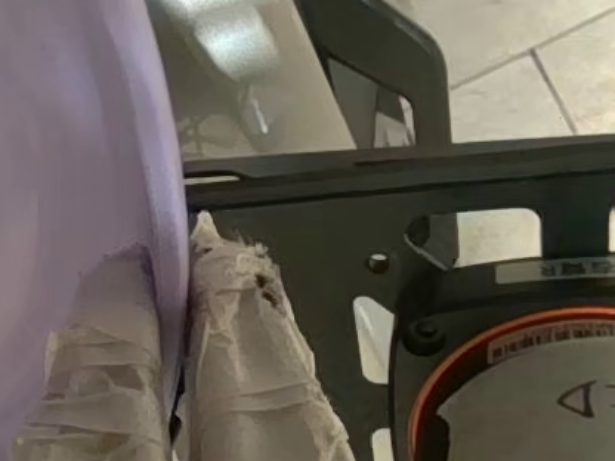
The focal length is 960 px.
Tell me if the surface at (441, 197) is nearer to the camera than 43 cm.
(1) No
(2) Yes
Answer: (2) Yes
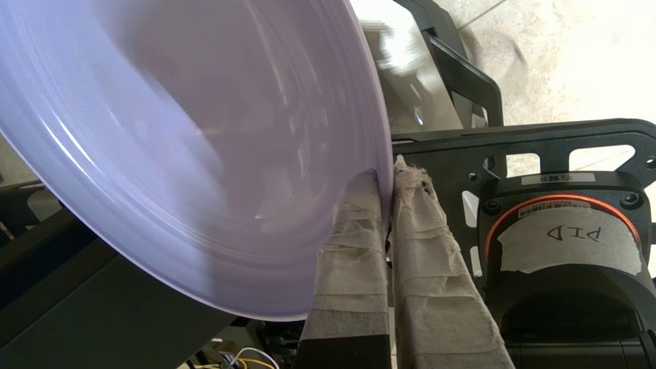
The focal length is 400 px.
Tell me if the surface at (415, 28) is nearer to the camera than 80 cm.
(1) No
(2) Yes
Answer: (2) Yes
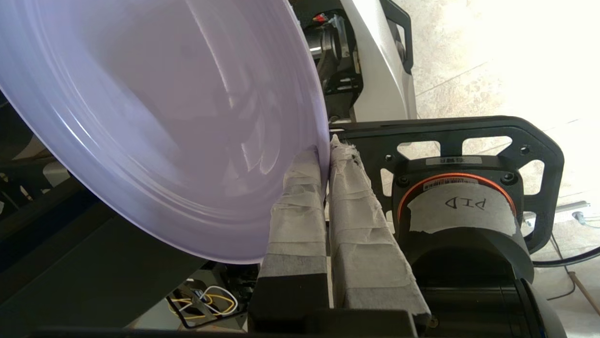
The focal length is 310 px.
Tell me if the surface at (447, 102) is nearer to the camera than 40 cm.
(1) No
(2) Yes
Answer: (1) No
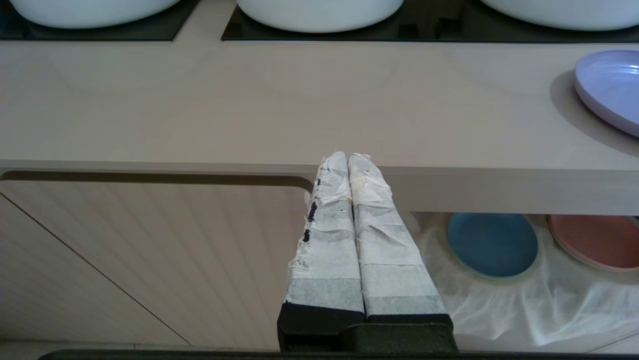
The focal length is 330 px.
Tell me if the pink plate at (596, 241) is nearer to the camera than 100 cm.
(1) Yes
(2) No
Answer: (1) Yes
